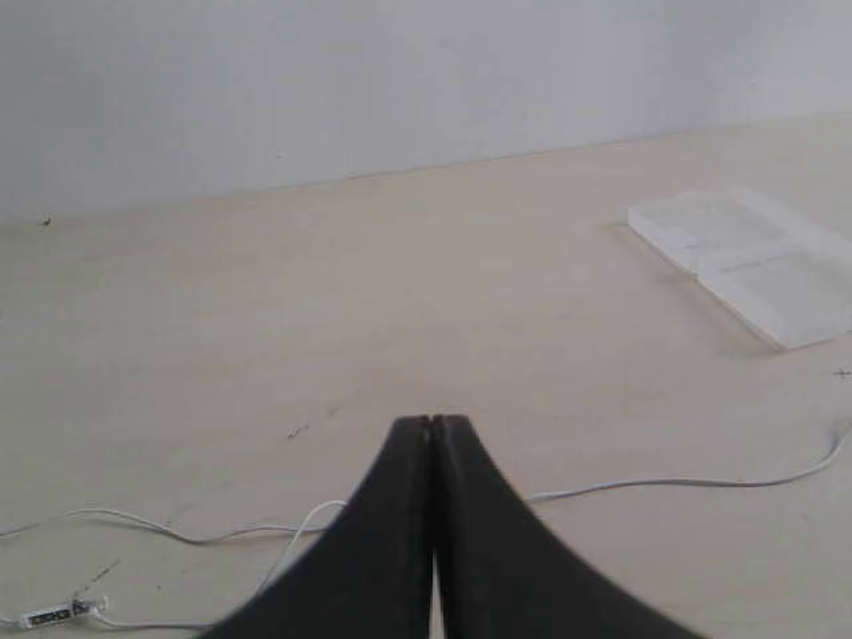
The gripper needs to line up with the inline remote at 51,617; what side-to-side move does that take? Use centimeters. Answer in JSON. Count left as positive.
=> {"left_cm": 17.0}
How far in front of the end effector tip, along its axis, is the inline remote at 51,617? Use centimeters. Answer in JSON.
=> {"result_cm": 12.7}
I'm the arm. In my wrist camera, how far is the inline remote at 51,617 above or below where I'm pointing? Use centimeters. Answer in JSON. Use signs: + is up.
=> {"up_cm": -17.2}
